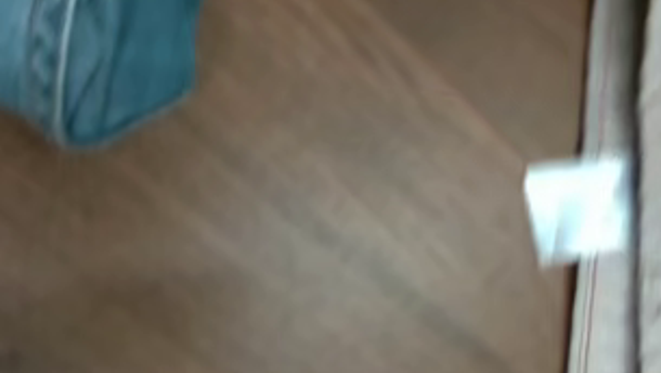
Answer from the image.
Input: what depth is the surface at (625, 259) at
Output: 27.5 cm
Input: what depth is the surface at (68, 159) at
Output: 23.9 cm
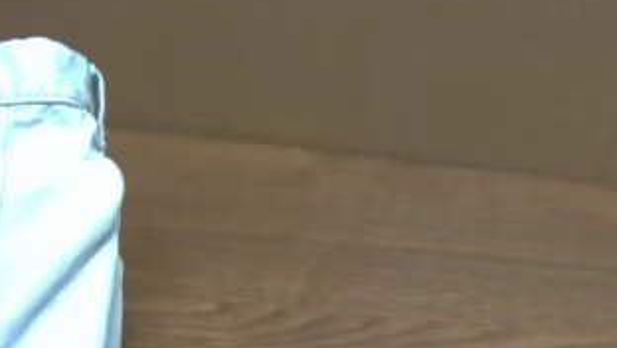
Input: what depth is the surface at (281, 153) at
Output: 61.7 cm
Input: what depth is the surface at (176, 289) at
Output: 41.7 cm
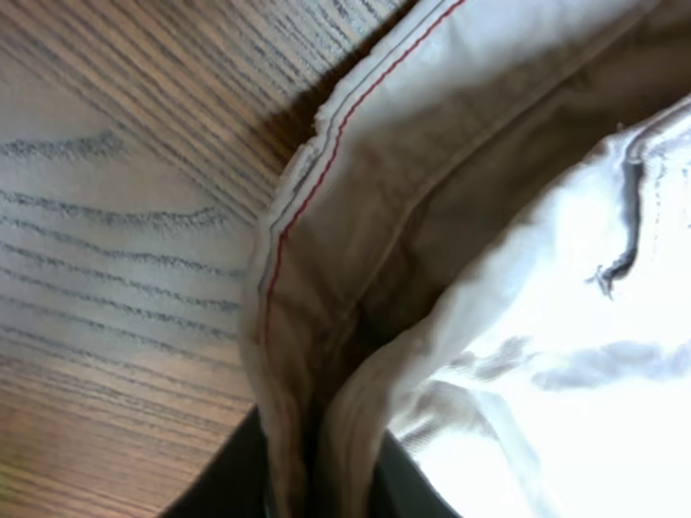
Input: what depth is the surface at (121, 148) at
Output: 10.9 cm
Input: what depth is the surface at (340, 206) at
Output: 12.7 cm
